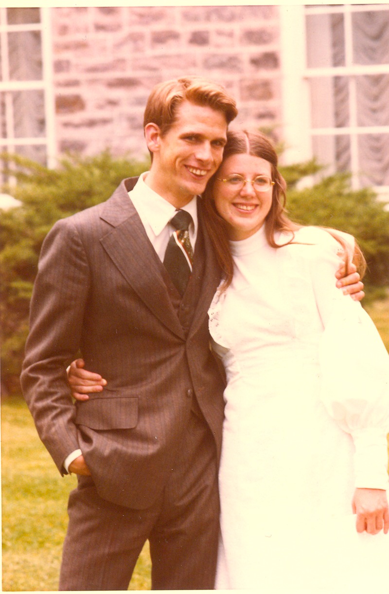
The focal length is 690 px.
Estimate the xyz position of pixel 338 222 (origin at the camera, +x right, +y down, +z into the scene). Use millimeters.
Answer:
(1087, -562, 5176)

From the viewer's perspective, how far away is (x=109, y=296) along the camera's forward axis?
2441 mm

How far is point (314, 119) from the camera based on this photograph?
6.21 meters

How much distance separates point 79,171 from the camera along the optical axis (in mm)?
5387

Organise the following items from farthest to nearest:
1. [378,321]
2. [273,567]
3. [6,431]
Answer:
[378,321], [6,431], [273,567]

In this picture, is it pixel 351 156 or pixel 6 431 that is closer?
pixel 6 431

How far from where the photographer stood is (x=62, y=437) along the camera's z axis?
7.91ft

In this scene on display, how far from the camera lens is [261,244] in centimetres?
269

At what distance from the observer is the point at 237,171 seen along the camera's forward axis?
2.64 meters

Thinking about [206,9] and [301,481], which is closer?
[301,481]

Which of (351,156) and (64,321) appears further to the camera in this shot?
(351,156)

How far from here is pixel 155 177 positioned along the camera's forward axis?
8.63 ft

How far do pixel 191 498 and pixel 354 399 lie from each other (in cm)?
68

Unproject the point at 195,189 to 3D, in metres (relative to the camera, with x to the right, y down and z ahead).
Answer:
(0.00, -0.40, 2.56)

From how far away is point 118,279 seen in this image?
2439 mm

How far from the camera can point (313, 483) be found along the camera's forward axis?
2.46 m

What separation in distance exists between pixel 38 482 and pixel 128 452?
2.16m

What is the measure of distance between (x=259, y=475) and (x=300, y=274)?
744 millimetres

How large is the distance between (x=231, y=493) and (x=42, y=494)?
2.07 meters

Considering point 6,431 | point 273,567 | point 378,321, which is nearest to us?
point 273,567

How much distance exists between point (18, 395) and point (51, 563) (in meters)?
2.03

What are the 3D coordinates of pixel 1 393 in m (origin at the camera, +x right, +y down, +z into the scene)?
(-1.50, 0.74, 5.31)

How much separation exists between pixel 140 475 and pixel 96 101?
14.2 feet
